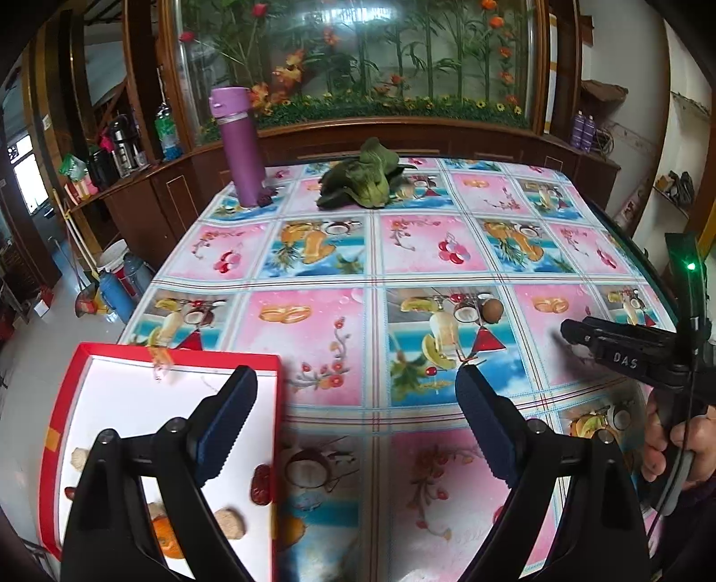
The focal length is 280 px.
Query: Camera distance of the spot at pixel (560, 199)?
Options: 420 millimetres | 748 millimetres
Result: 420 millimetres
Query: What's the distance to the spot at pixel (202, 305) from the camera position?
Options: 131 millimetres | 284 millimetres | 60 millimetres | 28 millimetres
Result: 284 millimetres
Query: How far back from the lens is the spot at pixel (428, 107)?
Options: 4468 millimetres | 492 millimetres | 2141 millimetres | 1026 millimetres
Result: 1026 millimetres
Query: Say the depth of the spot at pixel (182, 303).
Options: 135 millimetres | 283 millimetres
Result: 283 millimetres
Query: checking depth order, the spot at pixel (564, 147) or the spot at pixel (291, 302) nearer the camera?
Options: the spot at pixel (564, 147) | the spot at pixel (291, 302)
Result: the spot at pixel (291, 302)
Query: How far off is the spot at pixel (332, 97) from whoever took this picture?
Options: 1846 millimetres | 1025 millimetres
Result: 1025 millimetres
